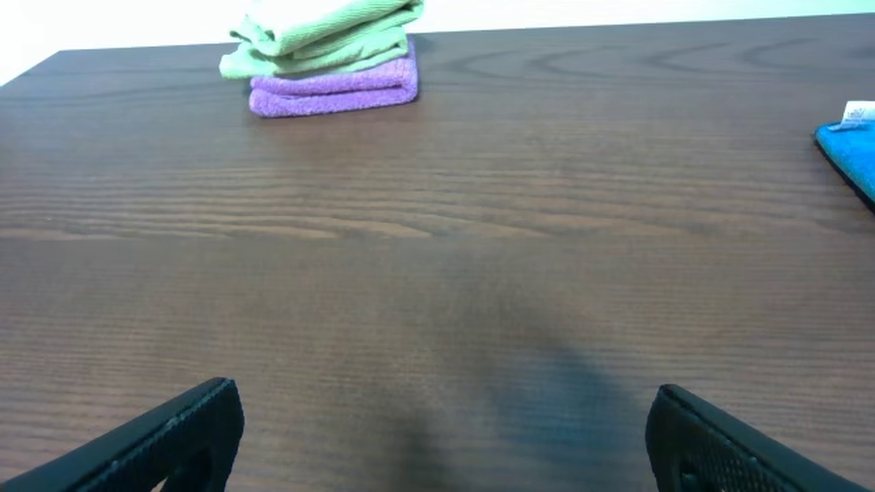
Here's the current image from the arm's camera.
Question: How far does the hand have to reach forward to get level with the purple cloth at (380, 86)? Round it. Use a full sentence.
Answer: The axial distance from the jaws to the purple cloth is 14 in.

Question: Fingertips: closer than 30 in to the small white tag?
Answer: yes

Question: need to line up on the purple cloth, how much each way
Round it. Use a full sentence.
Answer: In the plane perpendicular to the gripper's axis, the tool must move to align with the purple cloth by 2 in left and 1 in up.

